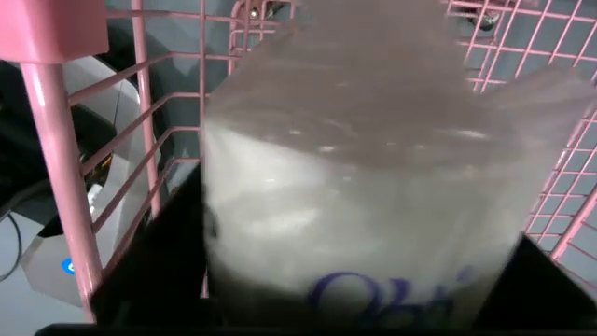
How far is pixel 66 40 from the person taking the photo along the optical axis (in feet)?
0.286

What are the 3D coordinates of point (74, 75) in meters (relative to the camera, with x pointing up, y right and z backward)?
(0.164, -0.383, -0.517)

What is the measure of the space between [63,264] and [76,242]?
0.801 meters

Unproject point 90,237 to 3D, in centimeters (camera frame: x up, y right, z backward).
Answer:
(-2.5, -7.8, -11.4)

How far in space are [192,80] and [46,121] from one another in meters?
0.679

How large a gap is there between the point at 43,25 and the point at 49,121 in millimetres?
27

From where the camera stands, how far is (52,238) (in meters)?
0.696

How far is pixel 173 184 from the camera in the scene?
801 mm

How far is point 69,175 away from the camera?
0.329ft

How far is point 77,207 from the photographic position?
106 mm

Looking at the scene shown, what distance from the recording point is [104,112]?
1.815 feet

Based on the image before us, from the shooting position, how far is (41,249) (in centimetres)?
70.3

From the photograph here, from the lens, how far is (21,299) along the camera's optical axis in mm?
954

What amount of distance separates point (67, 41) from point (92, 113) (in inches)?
22.23

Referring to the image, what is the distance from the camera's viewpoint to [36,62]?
0.083m

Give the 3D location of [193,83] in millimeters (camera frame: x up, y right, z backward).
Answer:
(207, -245, -721)
